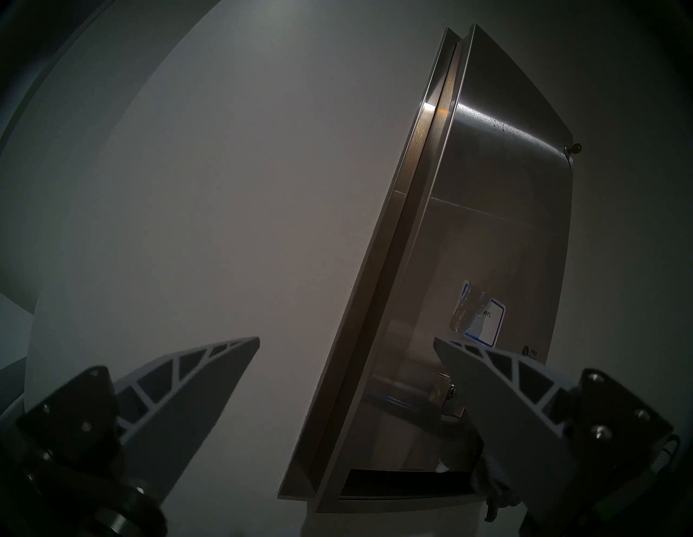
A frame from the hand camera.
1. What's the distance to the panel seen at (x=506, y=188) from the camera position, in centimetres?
Approx. 32.2 cm
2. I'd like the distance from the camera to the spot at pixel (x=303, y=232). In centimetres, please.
Approx. 26.8 cm
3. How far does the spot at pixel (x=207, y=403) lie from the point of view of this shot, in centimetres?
Approx. 7.7 cm
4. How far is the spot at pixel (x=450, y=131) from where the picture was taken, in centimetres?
Approx. 28.4 cm
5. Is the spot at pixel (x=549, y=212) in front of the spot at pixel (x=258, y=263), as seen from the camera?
No
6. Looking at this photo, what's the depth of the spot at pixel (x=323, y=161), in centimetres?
Approx. 27.9 cm
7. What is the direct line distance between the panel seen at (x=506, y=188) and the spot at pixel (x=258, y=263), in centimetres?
Approx. 31.8 cm
